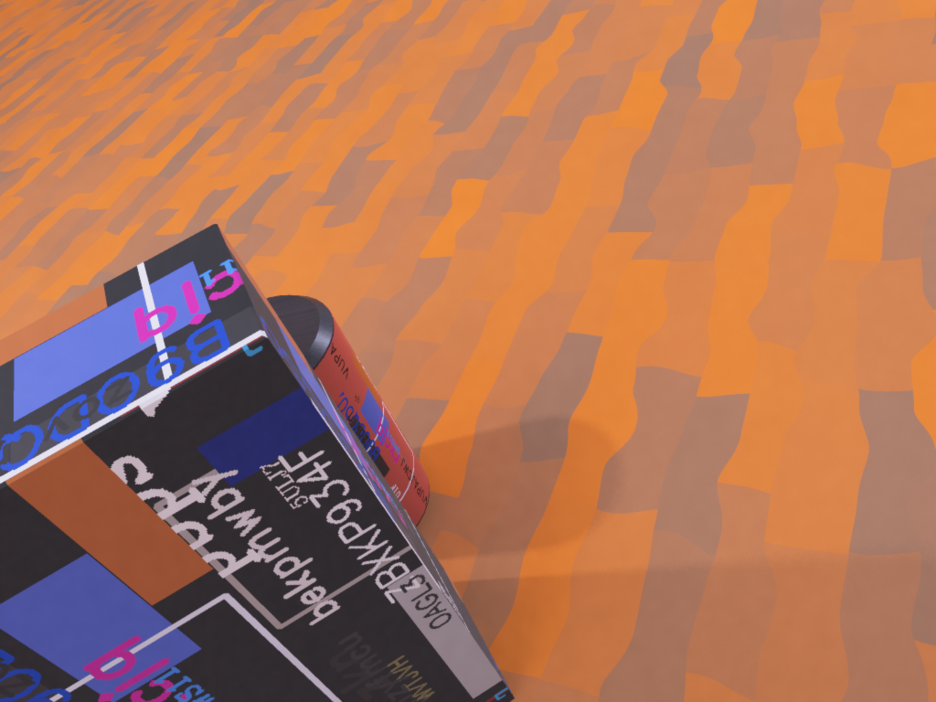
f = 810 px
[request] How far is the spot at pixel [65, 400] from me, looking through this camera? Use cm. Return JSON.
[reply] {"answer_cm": 19.1}
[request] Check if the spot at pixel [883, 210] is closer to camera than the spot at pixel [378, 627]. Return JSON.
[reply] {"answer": false}
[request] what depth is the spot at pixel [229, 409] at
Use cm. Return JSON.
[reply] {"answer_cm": 19.1}
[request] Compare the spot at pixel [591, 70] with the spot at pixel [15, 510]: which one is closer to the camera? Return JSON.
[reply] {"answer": "spot at pixel [15, 510]"}
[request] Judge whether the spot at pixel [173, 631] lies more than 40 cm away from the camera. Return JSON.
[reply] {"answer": false}
